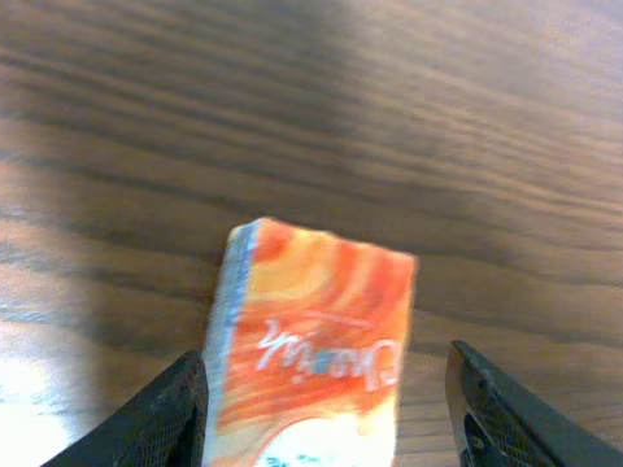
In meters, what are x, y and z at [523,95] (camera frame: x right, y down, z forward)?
(0.099, -0.064, 0.193)

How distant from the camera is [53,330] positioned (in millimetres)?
113

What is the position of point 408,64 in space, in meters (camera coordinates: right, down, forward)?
(0.039, -0.069, 0.169)

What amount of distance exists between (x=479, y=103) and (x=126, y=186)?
147mm

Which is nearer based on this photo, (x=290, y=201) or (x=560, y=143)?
(x=290, y=201)

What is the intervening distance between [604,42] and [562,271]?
0.433ft

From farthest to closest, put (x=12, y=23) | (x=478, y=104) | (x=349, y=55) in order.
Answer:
(x=478, y=104)
(x=349, y=55)
(x=12, y=23)

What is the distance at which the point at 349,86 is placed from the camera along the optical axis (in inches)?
6.19

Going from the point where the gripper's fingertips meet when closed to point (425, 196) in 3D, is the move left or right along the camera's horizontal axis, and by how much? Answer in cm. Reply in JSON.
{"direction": "right", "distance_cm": 4.4}

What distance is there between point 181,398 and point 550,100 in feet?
0.68

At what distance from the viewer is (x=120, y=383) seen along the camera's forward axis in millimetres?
118

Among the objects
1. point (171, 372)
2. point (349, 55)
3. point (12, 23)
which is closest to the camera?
point (171, 372)

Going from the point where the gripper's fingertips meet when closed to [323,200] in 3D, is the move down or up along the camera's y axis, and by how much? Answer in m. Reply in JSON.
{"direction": "up", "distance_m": 0.046}

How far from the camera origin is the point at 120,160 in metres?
0.12

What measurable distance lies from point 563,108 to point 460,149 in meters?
0.07

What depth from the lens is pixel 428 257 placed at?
0.533ft

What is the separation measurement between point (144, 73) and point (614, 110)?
23.0 centimetres

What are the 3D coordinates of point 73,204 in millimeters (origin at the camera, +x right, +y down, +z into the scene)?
(-67, -8, 118)

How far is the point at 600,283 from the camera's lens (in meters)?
0.20

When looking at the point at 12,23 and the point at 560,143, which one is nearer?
the point at 12,23

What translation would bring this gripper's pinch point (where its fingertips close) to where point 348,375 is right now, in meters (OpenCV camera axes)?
(0.008, -0.001, 0.006)

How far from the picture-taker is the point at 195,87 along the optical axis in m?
0.14

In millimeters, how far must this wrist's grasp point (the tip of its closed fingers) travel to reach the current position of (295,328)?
14

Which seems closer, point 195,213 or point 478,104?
point 195,213

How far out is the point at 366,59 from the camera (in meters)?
0.16

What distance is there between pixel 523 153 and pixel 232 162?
13.3cm

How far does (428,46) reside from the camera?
0.17m
